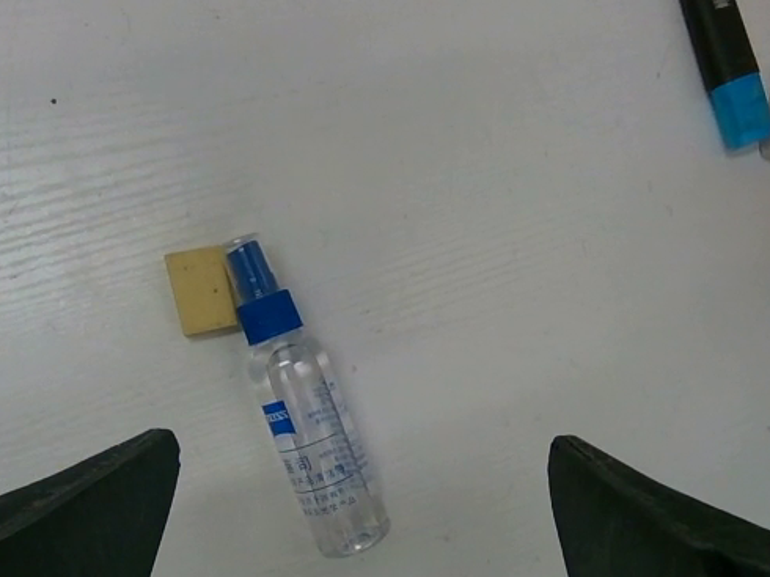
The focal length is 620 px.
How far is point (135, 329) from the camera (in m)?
0.243
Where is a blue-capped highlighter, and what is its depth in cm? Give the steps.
Location: (718, 33)
Endpoints: (702, 70), (754, 53)
Size in pixels = sqrt((754 - 702)**2 + (70 - 53)**2) = 55 px
Physical size ~ 2.6 cm
Distance from the camera = focal length * physical size / size in pixels = 620 * 2.6 / 55 = 29.3 cm
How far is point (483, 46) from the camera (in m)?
0.280
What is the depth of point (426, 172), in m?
0.274
